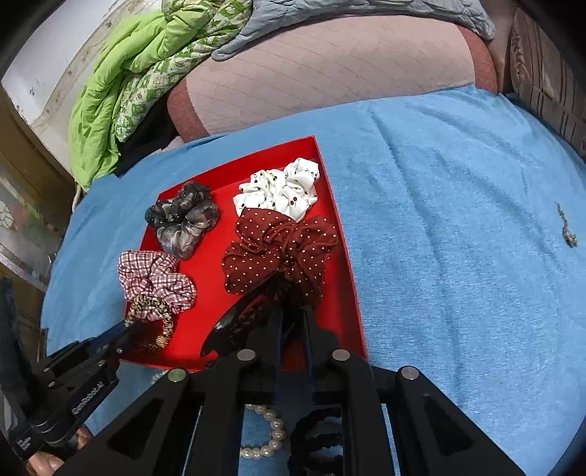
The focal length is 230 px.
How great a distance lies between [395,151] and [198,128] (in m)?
0.416

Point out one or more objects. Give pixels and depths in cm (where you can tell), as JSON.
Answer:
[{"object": "pearl bracelet", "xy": [273, 428]}, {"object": "small dark trinket", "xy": [568, 234]}, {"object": "red tray", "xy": [214, 289], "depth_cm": 21.3}]

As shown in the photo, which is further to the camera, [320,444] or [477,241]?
[477,241]

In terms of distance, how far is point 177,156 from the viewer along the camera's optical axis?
42.8cm

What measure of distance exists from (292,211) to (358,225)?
0.206 ft

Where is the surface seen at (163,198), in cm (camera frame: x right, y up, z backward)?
(-18.5, 8.0, -28.6)

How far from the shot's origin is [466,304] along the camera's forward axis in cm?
13.3

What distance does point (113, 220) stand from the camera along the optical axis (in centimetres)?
38.0

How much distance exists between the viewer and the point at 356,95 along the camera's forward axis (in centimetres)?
34.8

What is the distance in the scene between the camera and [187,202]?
23.2 cm

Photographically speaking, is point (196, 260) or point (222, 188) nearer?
point (196, 260)

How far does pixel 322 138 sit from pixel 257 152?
4.12 inches

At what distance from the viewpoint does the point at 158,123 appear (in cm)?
45.2

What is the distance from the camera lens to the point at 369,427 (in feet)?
0.142

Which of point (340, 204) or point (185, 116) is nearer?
point (340, 204)

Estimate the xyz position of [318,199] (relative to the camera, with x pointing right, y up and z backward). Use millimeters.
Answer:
(29, 53, -218)

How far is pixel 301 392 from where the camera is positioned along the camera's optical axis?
5.65 inches

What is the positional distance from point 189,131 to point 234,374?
53.3 cm
